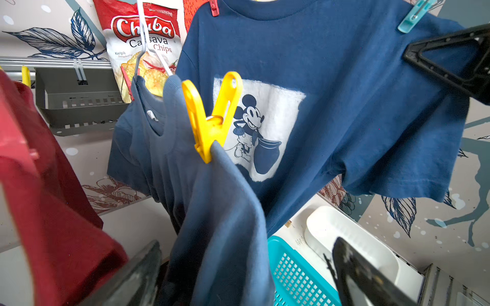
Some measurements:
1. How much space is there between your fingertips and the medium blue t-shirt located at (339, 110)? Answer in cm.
About 22.1 cm.
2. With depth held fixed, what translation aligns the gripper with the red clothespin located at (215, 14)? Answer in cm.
Left by 5.0 cm; up by 15.0 cm.
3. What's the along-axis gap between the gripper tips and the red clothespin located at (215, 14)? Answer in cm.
About 30.7 cm.
